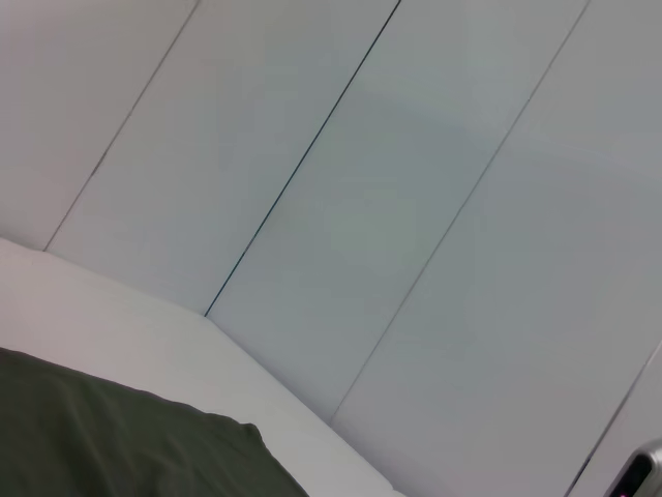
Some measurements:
So how far away from us is pixel (304, 261) in this picture, in millimetres? A rough figure will do. -> Pixel (304, 261) sits 1279 millimeters from the camera.
whether the shirt at pixel (124, 445) is farther from the viewer than pixel (421, 161)
Yes or no? -> No
what is distance of pixel (251, 399) to the camera
Give it in millimetres. A rough figure will do. -> From the lens, pixel (251, 399) is about 976 millimeters away.
I'd like the distance from the camera to pixel (208, 216). Give it in millimetres. A rough figure will do. -> Seen from the camera, pixel (208, 216) lies at a depth of 1260 millimeters.
How far off is pixel (574, 254) from whoever took this picture, in millimetres? A rough figure will do. -> Seen from the camera, pixel (574, 254) lies at a depth of 1003 millimeters.
Pixel (326, 279) and pixel (510, 451): which is further from the camera? -> Of pixel (326, 279) and pixel (510, 451), the more distant from the viewpoint is pixel (326, 279).
